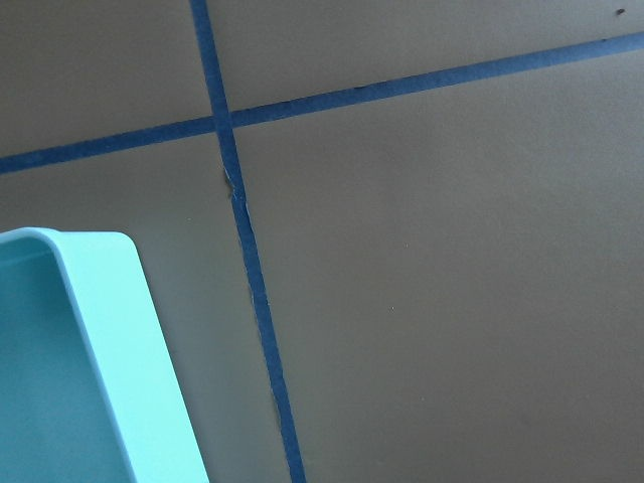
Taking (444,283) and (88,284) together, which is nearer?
(88,284)

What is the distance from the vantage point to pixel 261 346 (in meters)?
0.309

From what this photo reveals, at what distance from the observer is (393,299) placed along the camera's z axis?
12.17 inches

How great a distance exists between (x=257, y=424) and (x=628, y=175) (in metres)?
0.297

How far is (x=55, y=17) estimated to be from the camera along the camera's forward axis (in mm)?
286

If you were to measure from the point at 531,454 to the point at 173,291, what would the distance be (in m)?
0.269

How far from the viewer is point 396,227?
305 mm

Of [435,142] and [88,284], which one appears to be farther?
[435,142]

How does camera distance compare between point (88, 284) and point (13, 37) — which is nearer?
point (88, 284)

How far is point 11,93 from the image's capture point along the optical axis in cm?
28.9

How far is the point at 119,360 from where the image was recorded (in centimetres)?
22.0

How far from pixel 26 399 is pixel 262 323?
0.160 metres

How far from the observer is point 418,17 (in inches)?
11.51

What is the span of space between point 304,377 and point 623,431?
8.89 inches

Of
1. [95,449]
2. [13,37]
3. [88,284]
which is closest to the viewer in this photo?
[88,284]

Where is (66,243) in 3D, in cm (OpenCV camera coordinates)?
(-11.0, 0.1, 20.0)

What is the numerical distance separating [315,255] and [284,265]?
21mm

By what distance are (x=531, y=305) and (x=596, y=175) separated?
0.095 metres

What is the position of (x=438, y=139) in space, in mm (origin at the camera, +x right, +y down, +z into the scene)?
(74, -65, 300)

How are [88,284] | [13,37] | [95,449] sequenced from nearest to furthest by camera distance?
1. [88,284]
2. [13,37]
3. [95,449]

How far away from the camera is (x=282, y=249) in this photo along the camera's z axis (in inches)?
11.96

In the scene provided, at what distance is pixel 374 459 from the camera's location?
31.9 centimetres

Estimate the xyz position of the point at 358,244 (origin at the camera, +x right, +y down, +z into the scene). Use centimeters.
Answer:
(2.3, 0.3, 30.5)
